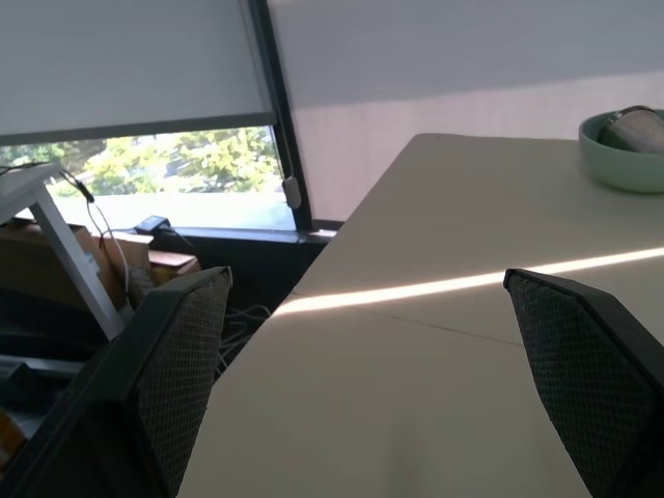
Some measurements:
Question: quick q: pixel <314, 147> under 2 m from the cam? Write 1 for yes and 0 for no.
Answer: 1

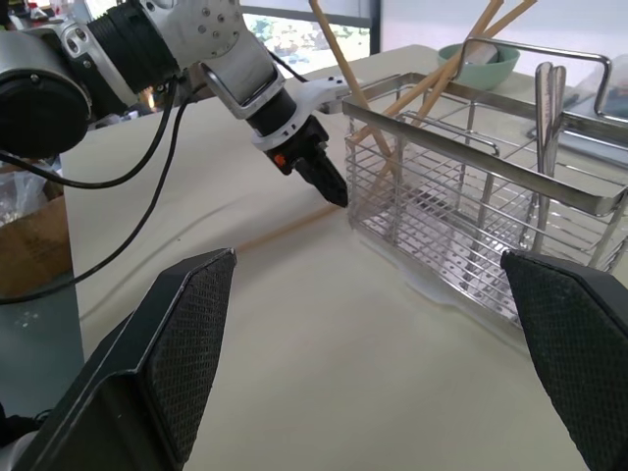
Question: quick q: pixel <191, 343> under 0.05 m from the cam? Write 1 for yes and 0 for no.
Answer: 0

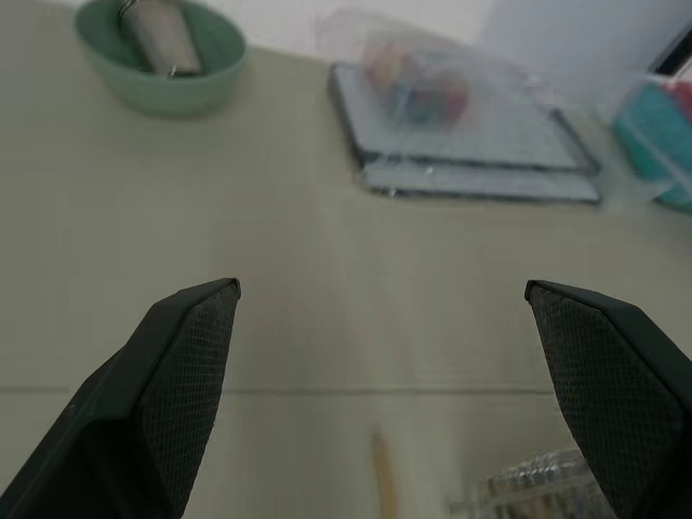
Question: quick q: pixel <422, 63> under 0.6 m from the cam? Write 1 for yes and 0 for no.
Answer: 1

